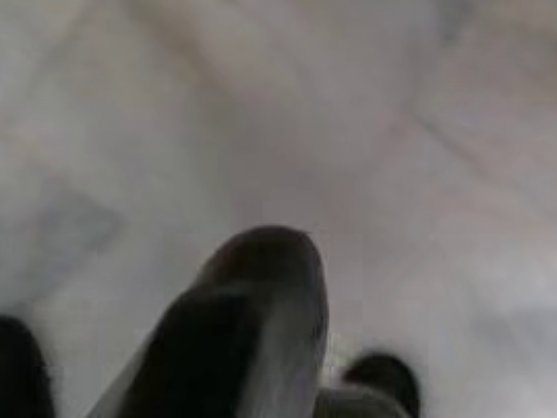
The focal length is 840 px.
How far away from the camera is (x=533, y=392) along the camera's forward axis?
2.016 feet

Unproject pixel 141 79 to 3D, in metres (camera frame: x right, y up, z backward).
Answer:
(-0.111, 0.108, -0.730)

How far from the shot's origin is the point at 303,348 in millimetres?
90

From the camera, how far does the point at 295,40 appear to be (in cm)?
70.2

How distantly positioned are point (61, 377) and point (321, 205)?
0.811 ft

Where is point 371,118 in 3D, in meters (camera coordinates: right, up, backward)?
(0.077, 0.073, -0.675)

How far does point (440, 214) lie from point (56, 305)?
1.039 feet

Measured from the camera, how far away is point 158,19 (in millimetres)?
739

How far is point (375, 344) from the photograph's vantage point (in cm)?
64.8

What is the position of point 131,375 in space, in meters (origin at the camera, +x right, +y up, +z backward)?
(-0.012, -0.014, -0.072)

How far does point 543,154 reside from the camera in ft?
2.09

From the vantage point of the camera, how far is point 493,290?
0.63 meters

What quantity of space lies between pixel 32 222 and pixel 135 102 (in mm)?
129

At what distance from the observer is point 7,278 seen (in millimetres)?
727

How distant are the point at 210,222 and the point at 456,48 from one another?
0.803ft

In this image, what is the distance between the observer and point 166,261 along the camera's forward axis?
2.288 ft
